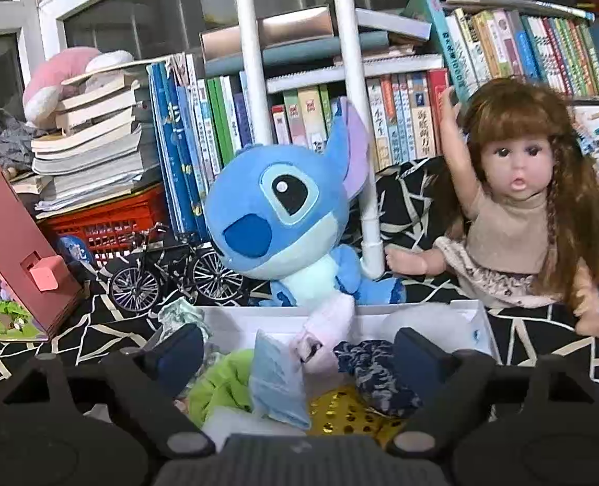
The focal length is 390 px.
Which is nearer to us in this shot, the mask at 278,385 or the point at 335,297?

the mask at 278,385

distance from camera to the point at 0,133? A rough figure will do.

55 cm

Tell me the distance between the mask at 278,385 and the point at 131,371. A rough figure will do.

15 cm

Is the point at 569,203 or is the point at 338,123 the farther one from the camera?

the point at 338,123

Is it the point at 7,155 or the point at 45,296 that's farther from the camera?

the point at 7,155

Check: the point at 131,371 nearer than 19 cm to camera?

yes

